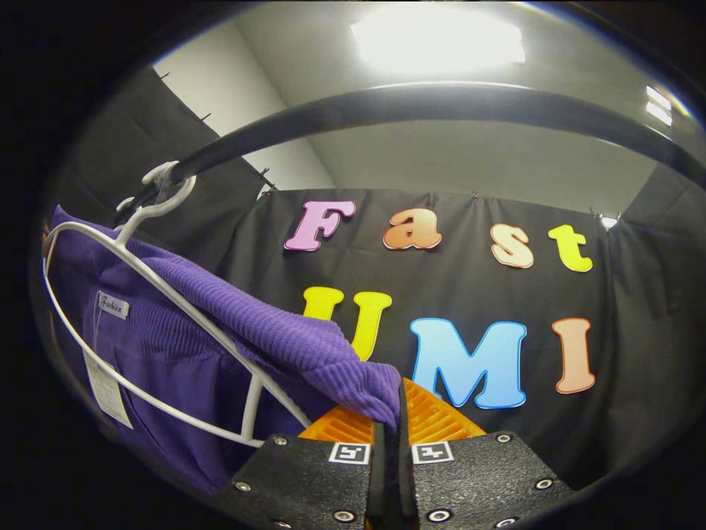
**Question:** What's the depth of point (526,336) in this frame, in millimeters? Just the number.
**Answer:** 503

**Question:** What's the straight distance from point (546,276) over to point (553,140), in millimeters? Just the number.
**Answer:** 1999

**Question:** How much distance separates the camera from point (573,257), in millimeters? Just the number.
**Answer:** 603

